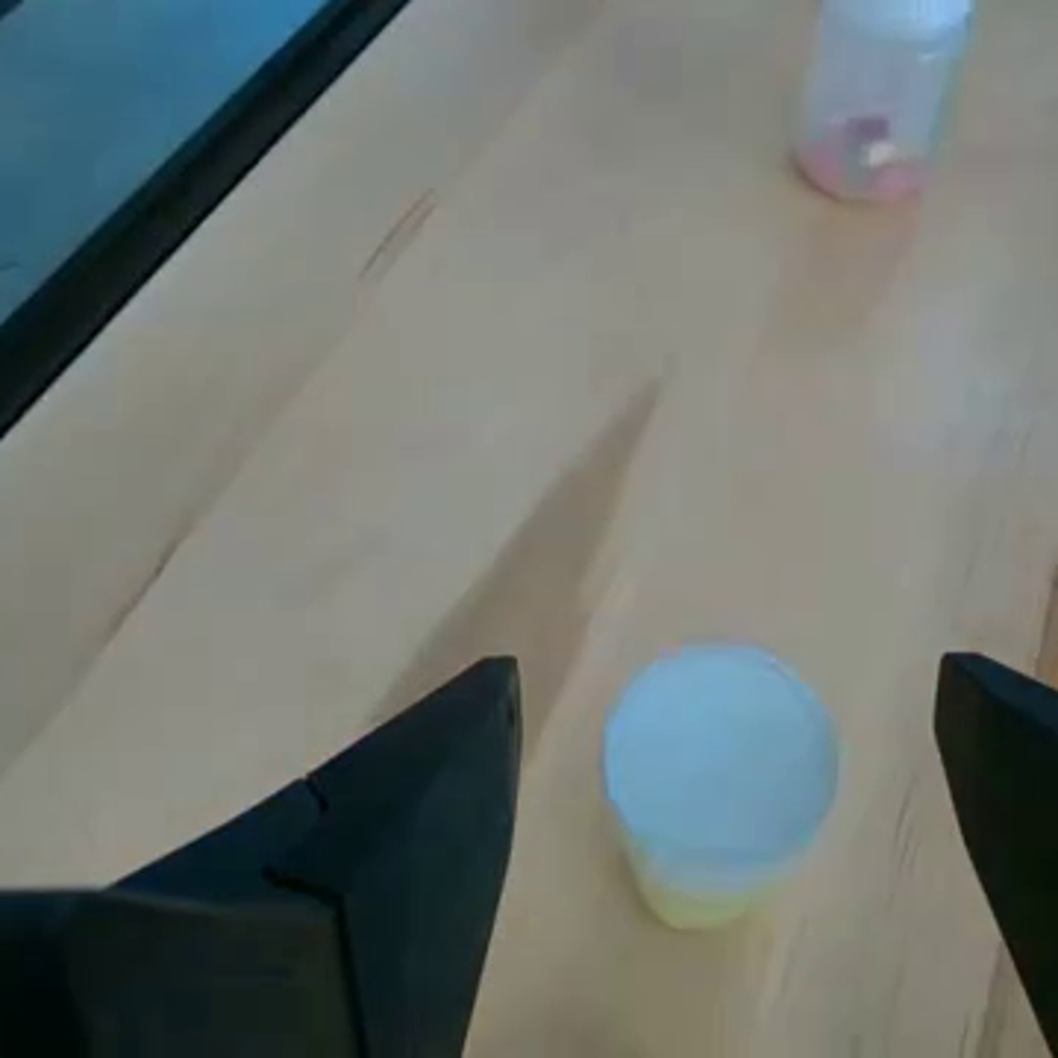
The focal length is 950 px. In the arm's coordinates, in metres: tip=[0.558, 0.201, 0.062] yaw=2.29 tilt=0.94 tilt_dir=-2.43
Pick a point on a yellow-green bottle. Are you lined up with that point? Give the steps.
Yellow-green bottle: at (715, 783)
Where the gripper would land if lowered straight down: (746, 692)
Offset right in the picture ≈ -0.004 m
Offset up in the picture ≈ -0.010 m
Picture right, in the arm's axes = (cos(yaw), sin(yaw)) = (cos(2.29), sin(2.29)) = (-0.659, 0.752)
Picture up, in the arm's axes = (-sin(yaw), cos(yaw)) = (-0.752, -0.659)
Move = offset right · picture right + offset up · picture up = -0.004 · (-0.659, 0.752) + (-0.010) · (-0.752, -0.659) = (0.010, 0.004) m
New position = tip + move = (0.558, 0.201) + (0.010, 0.004) = (0.568, 0.205) m
Distance to move = √(0.010² + 0.004²) = 0.011 m
Lined up (within 0.02 m)? 0.011 < 0.02, so yes
